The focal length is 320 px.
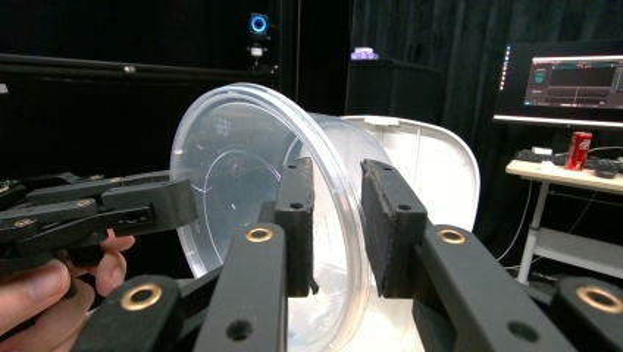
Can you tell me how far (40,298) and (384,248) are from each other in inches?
6.45

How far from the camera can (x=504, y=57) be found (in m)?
1.498

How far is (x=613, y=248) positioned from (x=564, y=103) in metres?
0.679

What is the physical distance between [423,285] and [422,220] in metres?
0.015

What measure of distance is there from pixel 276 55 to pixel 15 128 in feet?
3.044

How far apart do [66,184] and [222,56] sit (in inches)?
44.21

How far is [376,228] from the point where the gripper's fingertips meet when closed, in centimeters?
2.9

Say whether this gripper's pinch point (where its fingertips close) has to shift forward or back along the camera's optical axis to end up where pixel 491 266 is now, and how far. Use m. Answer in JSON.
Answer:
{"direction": "back", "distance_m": 0.051}

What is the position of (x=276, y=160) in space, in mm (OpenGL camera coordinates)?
(-18, 8, -167)

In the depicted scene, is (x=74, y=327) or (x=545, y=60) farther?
(x=545, y=60)

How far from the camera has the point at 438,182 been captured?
0.841ft

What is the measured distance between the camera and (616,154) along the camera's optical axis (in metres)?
1.375

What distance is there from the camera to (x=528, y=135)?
1.667m

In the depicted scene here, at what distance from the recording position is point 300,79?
1478 mm

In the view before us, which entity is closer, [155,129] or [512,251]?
[155,129]

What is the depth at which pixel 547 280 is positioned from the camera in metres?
1.770

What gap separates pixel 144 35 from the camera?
970 millimetres

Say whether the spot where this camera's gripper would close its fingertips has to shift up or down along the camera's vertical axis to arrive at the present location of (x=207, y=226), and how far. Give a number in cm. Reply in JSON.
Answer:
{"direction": "down", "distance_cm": 2.3}

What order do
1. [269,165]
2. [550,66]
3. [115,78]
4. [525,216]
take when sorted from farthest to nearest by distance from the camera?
[525,216], [550,66], [115,78], [269,165]

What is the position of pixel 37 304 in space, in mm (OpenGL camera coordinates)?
(-128, -60, -149)

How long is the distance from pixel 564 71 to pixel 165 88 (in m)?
1.616

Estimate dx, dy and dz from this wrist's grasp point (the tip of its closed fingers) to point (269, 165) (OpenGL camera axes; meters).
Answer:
(-0.031, 0.012, -0.056)

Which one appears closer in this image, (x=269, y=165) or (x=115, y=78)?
(x=269, y=165)

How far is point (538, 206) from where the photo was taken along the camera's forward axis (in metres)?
1.489

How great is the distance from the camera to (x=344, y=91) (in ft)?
5.242

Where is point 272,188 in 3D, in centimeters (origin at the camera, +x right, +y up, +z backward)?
(-2.1, -0.7, -17.5)

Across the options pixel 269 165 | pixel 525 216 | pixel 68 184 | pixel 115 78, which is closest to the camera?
pixel 269 165
